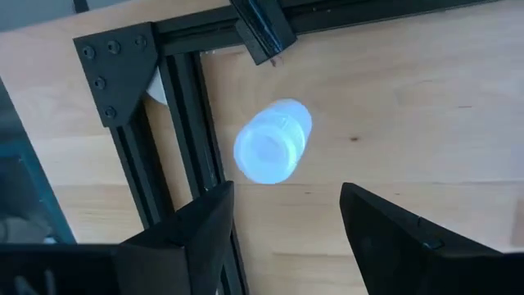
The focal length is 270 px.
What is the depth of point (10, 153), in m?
1.326
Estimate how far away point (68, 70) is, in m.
0.213
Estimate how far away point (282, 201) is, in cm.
20.4
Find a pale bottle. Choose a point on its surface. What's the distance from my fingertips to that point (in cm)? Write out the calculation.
Where the fingertips would meet: pixel (289, 196), depth: about 11.0 cm
Pale bottle: pixel (273, 151), depth: about 13.0 cm
Forward = object depth - fingertip depth = 13.0 - 11.0 = 2.0 cm
Right of the fingertips: about -0.6 cm
Down from the fingertips: about -1.8 cm
Total distance = sqrt(forward^2 + right^2 + down^2) = sqrt(2.0^2 + (-0.6)^2 + (-1.8)^2) = 2.8 cm
